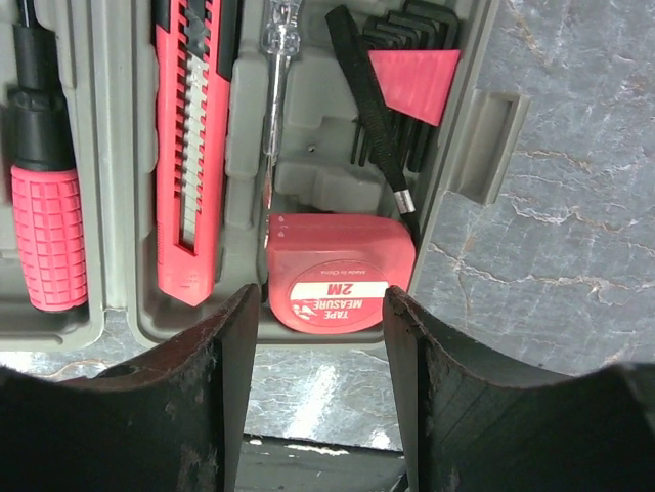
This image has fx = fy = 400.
**How far apart are the jaw tips and the moulded grey plastic case at 107,60?**
roughly 4.0 inches

